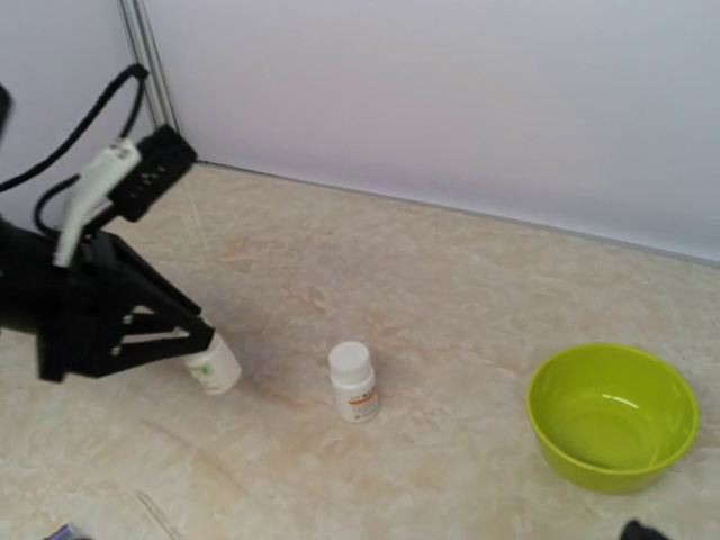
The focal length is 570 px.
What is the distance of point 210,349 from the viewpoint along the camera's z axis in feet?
1.192

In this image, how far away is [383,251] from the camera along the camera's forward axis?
62.1cm

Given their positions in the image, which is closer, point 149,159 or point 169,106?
point 149,159

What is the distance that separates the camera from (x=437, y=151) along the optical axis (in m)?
0.686

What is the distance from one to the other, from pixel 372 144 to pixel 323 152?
8.7 centimetres

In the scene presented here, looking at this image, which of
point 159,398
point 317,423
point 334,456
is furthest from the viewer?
point 159,398

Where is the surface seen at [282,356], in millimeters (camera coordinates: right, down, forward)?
(-63, 76, 505)

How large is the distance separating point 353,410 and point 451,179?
37.1 centimetres

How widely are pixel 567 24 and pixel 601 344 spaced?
1.056 ft

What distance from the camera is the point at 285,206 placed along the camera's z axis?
741 millimetres

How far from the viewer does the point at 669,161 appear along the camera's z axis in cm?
53.1

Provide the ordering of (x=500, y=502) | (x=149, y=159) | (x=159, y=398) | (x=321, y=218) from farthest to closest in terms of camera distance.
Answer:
(x=321, y=218)
(x=159, y=398)
(x=500, y=502)
(x=149, y=159)

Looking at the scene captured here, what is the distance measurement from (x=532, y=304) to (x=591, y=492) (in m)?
0.202

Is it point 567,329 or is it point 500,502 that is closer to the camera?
point 500,502

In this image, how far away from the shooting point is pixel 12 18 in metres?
0.684

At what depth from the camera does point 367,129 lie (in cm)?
72.7

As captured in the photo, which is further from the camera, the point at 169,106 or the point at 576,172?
the point at 169,106

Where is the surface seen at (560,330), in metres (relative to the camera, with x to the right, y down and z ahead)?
(0.181, 0.052, 0.485)

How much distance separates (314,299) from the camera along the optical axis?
1.859 feet

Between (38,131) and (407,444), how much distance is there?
2.285 ft

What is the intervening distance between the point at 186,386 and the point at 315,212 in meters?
0.305

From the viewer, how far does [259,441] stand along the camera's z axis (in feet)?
1.403

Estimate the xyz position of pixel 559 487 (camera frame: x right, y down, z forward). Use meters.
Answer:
(0.138, 0.146, 0.360)
